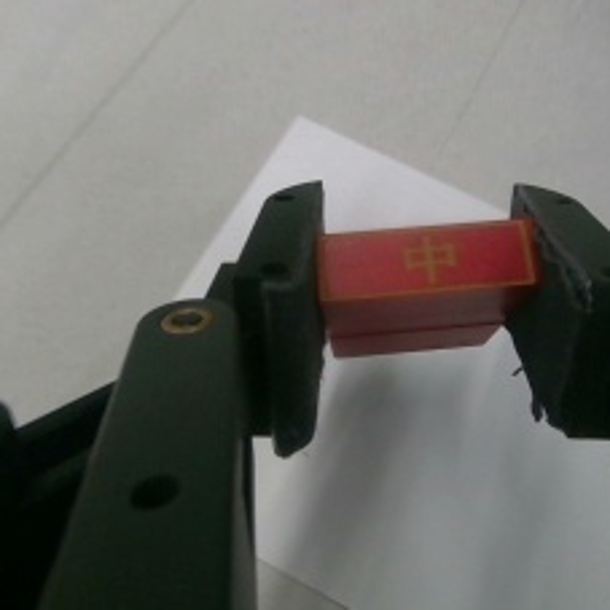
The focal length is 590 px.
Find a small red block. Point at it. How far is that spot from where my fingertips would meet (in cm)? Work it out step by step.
Where the fingertips would meet: pixel (402, 262), depth ≈ 10.8 cm
Small red block: pixel (425, 280), depth ≈ 7.7 cm
Forward = object depth - fingertip depth = 7.7 - 10.8 = -3.1 cm
Right of the fingertips ≈ 0.2 cm
Down from the fingertips ≈ 0.4 cm
Straight-line distance = √(forward² + right² + down²) = √((-3.1)² + 0.2² + 0.4²) = 3.1 cm
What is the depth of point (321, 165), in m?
0.163
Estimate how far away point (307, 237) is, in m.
0.082
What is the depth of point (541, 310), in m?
0.082
